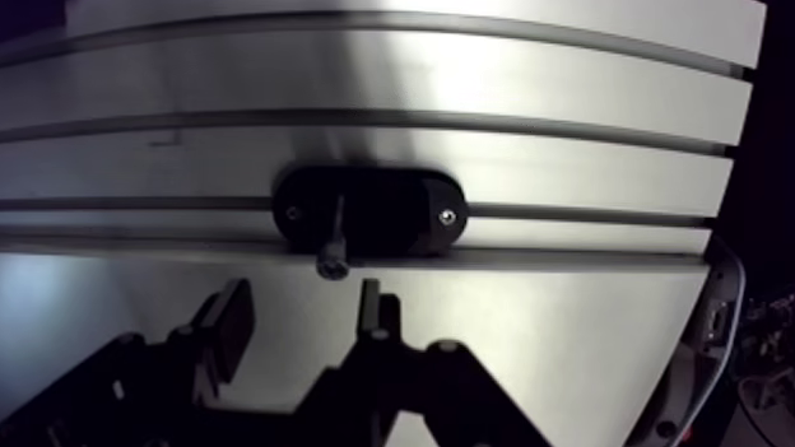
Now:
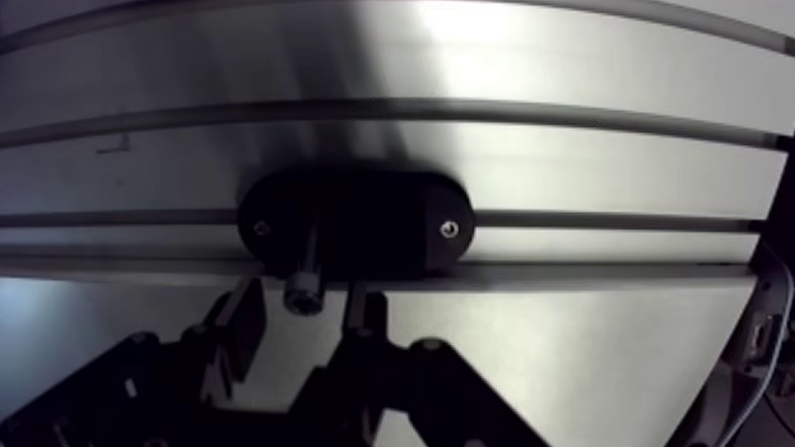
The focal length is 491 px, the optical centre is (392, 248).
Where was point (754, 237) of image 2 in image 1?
[707, 232]
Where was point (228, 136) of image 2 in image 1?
[269, 136]
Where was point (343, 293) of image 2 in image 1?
[358, 270]
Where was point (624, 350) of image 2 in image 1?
[595, 328]
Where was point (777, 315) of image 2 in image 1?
[731, 302]
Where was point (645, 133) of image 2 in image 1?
[609, 142]
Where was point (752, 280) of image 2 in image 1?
[705, 269]
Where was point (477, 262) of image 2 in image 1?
[468, 247]
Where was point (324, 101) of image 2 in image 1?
[349, 110]
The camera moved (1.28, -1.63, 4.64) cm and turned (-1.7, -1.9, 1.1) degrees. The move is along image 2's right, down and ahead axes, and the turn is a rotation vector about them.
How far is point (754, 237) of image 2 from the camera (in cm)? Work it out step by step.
Match in image 1: (707, 232)
Lens distortion: too large to triangulate
Depth by eye ≈ 21.6 cm
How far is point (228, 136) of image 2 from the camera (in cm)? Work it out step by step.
Match in image 1: (269, 136)
Lens distortion: too large to triangulate
Depth by eye ≈ 19.6 cm
